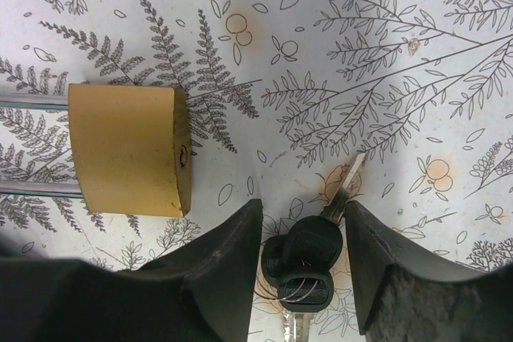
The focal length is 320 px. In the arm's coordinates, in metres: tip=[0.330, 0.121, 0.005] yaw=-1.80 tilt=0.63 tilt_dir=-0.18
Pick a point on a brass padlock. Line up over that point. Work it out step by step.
Brass padlock: at (127, 119)
Going straight down, the gripper lands at: (303, 205)
Offset right in the picture ≈ -0.070 m
Offset up in the picture ≈ 0.043 m
Picture right, in the arm's axes = (cos(yaw), sin(yaw)) = (cos(-1.80), sin(-1.80)) = (-0.227, -0.974)
Picture up, in the arm's axes = (-sin(yaw), cos(yaw)) = (0.974, -0.227)
Move = offset right × picture right + offset up × picture up = -0.070 × (-0.227, -0.974) + 0.043 × (0.974, -0.227) = (0.058, 0.058) m
New position = tip + move = (0.330, 0.121) + (0.058, 0.058) = (0.388, 0.179) m
Length of the move = √(0.058² + 0.058²) = 0.082 m
Lined up before moving (within 0.02 m)? 0.082 ≥ 0.02, so no
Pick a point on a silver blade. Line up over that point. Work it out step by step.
Silver blade: at (331, 213)
Going straight down, the gripper lands at: (303, 205)
Offset right in the picture ≈ 0.013 m
Offset up in the picture ≈ -0.004 m
Picture right, in the arm's axes = (cos(yaw), sin(yaw)) = (cos(-1.80), sin(-1.80)) = (-0.227, -0.974)
Picture up, in the arm's axes = (-sin(yaw), cos(yaw)) = (0.974, -0.227)
Move = offset right × picture right + offset up × picture up = 0.013 × (-0.227, -0.974) + (-0.004) × (0.974, -0.227) = (-0.007, -0.012) m
New position = tip + move = (0.330, 0.121) + (-0.007, -0.012) = (0.323, 0.109) m
Length of the move = √((-0.007)² + (-0.012)²) = 0.014 m
Lined up before moving (within 0.02 m)? 0.014 < 0.02, so yes
